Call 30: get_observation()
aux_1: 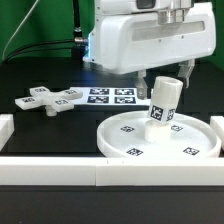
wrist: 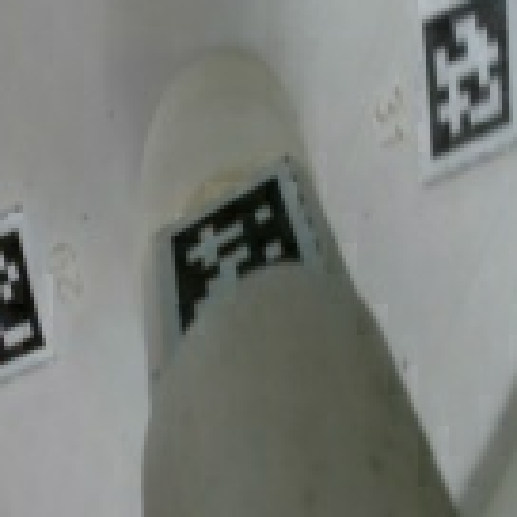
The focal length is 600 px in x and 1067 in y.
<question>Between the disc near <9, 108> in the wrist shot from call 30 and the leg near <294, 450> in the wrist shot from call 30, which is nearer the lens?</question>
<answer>the leg</answer>
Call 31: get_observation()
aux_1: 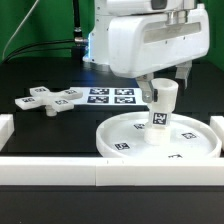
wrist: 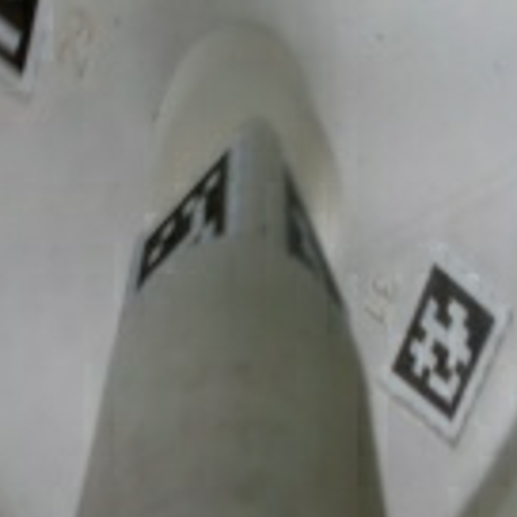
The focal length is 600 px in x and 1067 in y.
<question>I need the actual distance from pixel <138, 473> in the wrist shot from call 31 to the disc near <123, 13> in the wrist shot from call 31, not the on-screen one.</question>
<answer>4 inches</answer>
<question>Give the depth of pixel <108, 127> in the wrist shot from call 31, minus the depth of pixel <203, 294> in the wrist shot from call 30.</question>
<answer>2 inches</answer>
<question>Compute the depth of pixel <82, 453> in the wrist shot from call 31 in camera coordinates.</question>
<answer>7 inches</answer>
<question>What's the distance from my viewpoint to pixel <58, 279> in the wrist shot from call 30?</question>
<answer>6 inches</answer>
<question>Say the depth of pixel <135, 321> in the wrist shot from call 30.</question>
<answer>6 inches</answer>
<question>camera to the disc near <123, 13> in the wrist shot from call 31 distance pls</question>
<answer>6 inches</answer>
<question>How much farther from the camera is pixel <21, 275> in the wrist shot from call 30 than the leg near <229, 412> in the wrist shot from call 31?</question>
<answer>3 inches</answer>
